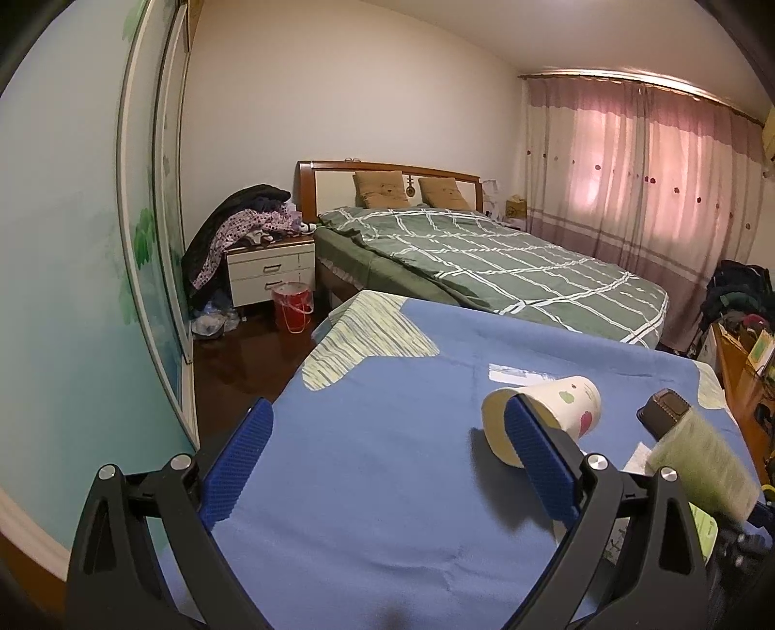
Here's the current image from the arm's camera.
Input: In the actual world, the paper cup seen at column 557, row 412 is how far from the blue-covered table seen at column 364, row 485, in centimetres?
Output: 13.8 cm
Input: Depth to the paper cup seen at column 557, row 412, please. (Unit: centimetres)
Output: 16.3 cm
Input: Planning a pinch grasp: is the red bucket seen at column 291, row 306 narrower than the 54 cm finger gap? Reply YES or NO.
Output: YES
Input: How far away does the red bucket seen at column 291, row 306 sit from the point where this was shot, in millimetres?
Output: 1734 mm
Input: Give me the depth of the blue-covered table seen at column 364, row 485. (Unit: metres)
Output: 0.181 m
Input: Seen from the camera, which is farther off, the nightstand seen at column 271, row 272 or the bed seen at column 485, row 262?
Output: the nightstand
